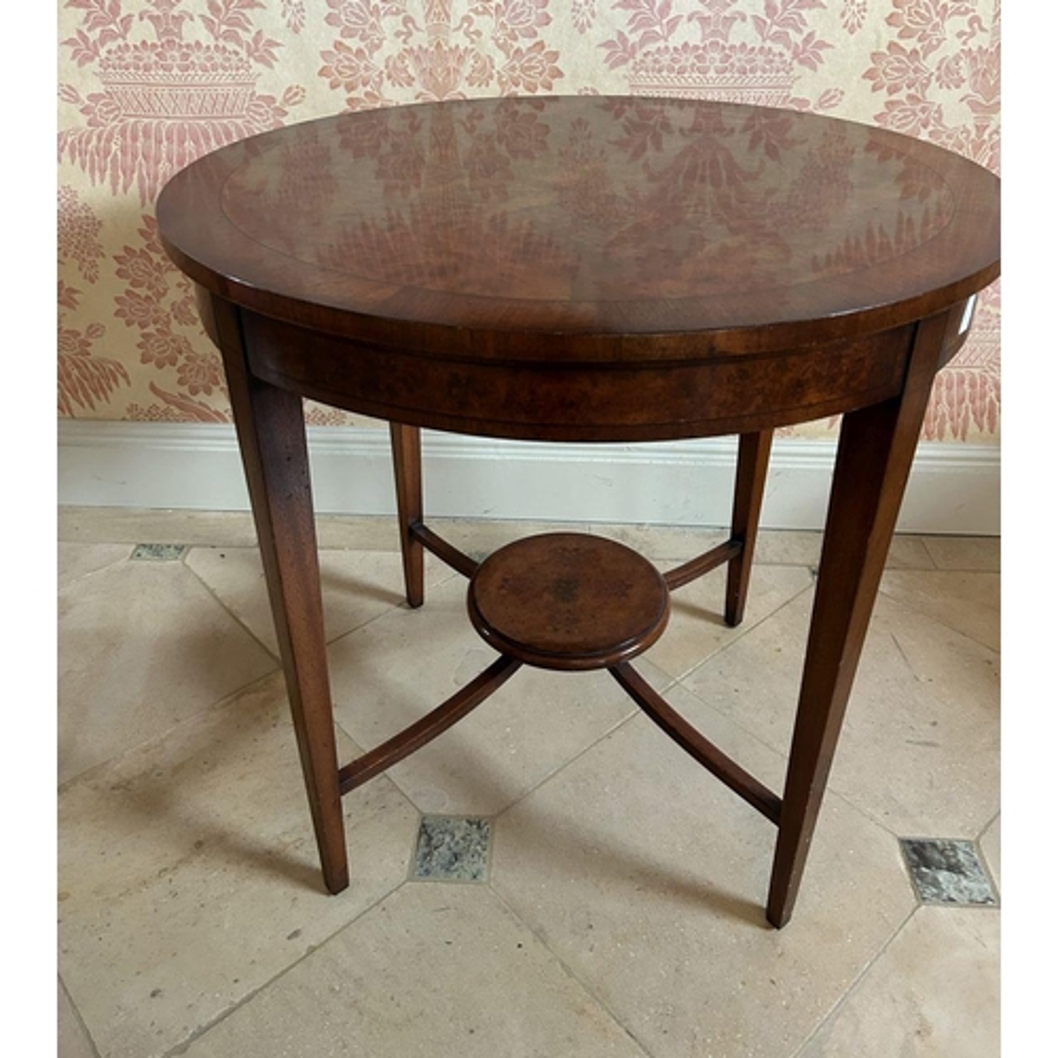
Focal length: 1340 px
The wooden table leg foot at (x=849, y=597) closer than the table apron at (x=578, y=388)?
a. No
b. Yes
a. No
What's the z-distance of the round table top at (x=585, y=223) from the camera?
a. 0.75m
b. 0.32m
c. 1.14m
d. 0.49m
c. 1.14m
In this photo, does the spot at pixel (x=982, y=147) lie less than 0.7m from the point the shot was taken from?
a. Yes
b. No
b. No
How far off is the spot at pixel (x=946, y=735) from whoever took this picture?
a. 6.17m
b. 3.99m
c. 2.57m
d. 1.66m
d. 1.66m
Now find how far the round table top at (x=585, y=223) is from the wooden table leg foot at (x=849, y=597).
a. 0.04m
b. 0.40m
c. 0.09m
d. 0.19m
b. 0.40m
